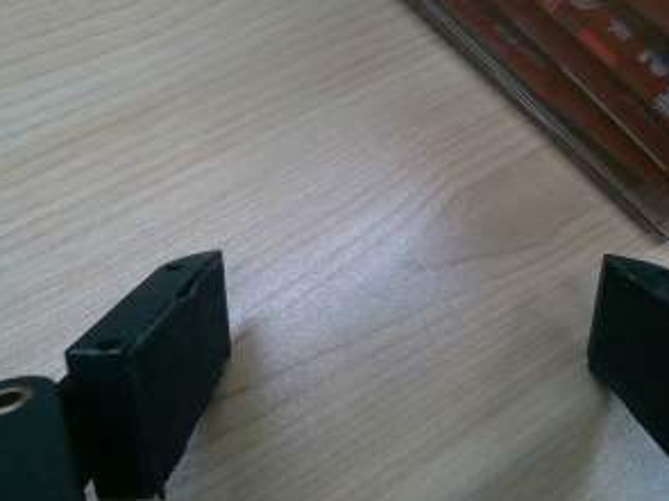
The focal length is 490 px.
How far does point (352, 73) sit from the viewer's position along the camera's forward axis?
143 mm

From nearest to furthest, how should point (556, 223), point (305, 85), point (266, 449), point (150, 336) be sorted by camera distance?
point (150, 336) → point (266, 449) → point (556, 223) → point (305, 85)

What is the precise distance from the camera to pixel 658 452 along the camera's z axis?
92 mm

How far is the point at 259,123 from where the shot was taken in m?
0.135

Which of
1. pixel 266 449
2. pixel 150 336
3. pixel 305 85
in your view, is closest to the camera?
pixel 150 336

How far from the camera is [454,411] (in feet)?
0.319

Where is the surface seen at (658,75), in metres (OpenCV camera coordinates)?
(0.065, -0.035, 0.094)

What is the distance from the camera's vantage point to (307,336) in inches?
4.18

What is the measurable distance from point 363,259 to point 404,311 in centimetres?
1.6

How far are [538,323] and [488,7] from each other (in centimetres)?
8.5

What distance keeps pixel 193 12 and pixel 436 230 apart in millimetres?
107

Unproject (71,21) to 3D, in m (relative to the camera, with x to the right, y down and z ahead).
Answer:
(-0.082, -0.072, 0.159)

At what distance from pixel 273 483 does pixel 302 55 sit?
0.379 ft

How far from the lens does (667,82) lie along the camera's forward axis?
93 mm

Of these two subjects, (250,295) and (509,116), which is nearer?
(250,295)

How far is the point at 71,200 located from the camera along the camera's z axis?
12.6 cm

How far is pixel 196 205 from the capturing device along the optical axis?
12.4 cm

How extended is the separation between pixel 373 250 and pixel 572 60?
2.51 inches

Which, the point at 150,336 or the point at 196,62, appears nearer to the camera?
the point at 150,336

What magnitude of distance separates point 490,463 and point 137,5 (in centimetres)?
16.7

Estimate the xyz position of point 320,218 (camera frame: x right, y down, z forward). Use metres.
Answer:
(-0.003, -0.008, 0.120)

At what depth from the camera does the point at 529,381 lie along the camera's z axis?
9.9 cm

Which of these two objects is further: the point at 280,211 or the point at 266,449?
the point at 280,211
